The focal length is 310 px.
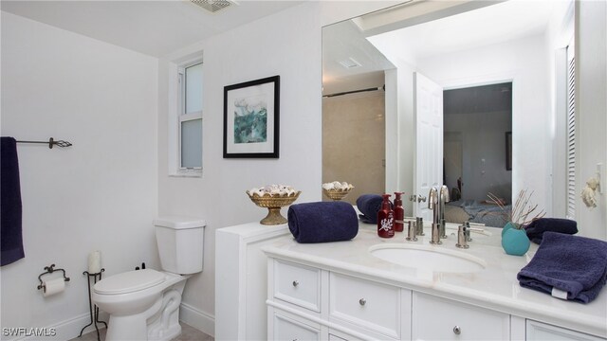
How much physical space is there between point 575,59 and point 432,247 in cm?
89

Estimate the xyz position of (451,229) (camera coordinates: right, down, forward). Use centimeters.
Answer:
(71, 28, 151)

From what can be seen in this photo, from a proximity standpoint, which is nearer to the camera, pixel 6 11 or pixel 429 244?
pixel 429 244

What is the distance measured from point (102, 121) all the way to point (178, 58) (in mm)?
797

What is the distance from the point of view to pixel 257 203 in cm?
169

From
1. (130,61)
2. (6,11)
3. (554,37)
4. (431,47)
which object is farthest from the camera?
(130,61)

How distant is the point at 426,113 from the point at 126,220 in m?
2.46

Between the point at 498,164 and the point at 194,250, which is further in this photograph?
the point at 194,250

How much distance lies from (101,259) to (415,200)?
7.89 feet

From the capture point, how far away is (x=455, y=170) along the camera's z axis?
1.47 meters

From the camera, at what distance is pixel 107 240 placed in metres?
2.53

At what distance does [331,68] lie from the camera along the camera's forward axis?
1811 millimetres

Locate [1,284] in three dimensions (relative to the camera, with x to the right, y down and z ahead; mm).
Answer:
(-1909, 722, 1985)

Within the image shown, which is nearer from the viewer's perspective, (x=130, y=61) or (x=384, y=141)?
(x=384, y=141)

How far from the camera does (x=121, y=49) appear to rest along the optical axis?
259 centimetres

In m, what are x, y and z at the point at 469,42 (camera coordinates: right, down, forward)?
(0.76, -0.59, 1.44)

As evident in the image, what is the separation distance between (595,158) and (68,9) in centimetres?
278

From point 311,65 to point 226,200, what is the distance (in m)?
1.12

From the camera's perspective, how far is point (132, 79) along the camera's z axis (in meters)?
2.67

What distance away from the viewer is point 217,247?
1.62 m

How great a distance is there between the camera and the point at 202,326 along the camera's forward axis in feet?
7.96

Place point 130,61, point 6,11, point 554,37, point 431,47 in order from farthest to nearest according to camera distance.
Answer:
1. point 130,61
2. point 6,11
3. point 431,47
4. point 554,37

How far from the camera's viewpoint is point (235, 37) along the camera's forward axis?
2.24m
